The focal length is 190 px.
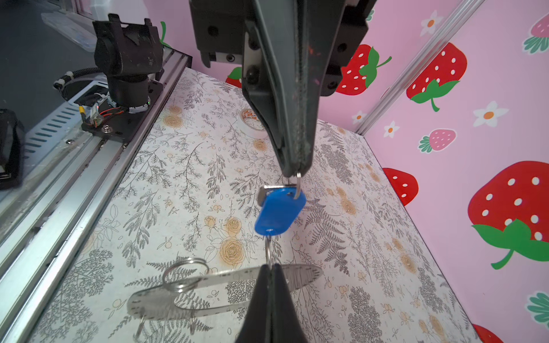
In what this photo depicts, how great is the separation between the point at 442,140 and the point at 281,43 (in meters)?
0.70

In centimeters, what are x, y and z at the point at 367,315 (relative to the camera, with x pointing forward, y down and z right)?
(32.3, 23.4, 16.3)

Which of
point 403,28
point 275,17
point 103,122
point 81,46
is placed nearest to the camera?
point 275,17

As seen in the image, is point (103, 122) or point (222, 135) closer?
point (103, 122)

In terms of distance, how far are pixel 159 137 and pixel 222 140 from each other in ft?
0.41

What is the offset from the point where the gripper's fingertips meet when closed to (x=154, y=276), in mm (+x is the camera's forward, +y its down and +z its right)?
(146, 78, -145)

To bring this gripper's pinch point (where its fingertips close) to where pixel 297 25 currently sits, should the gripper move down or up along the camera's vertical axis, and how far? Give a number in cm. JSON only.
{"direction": "up", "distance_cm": 10.8}

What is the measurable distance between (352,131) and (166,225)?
82.6 centimetres

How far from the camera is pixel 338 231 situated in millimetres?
416

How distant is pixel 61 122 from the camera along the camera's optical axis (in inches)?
12.32

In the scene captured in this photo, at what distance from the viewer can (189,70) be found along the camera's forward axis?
22.75 inches

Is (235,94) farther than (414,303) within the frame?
Yes

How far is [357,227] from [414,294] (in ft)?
0.51

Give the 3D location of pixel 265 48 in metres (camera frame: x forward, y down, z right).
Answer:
(0.083, -0.048, -0.003)

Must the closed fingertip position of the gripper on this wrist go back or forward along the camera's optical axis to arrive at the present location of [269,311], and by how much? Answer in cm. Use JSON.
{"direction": "back", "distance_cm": 2.8}

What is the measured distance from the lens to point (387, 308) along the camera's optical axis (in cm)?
34.6

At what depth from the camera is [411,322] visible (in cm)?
34.9

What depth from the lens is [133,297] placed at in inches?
8.52

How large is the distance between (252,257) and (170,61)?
1.868ft

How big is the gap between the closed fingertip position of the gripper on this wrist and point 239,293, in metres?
0.21

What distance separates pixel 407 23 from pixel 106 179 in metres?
0.86

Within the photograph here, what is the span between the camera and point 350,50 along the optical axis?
127mm

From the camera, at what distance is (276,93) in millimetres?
84

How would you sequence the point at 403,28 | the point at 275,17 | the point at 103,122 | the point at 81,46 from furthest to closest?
the point at 403,28
the point at 81,46
the point at 103,122
the point at 275,17

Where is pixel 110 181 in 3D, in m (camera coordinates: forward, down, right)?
(0.288, 0.021, -0.241)

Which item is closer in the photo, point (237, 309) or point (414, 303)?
point (237, 309)

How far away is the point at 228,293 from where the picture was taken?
0.856 feet
